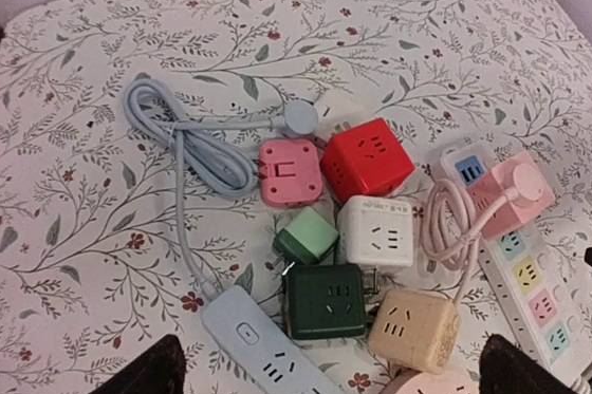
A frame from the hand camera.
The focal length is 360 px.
After the wrist spins the camera 360 degrees about its viewing axis, where does the tan cube plug near (x=415, y=325) appear, right or left?
Right

If you average the pixel positions of the white power strip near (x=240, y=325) and the tan cube plug near (x=415, y=325), is the result to the right or left of the tan cube plug near (x=415, y=325)?
Left

To switch this shot from landscape to portrait, suppose you rotate it a quarter turn to the left, counterclockwise. Would the white plug near (x=373, y=225) then sit below or above the white power strip?
Above

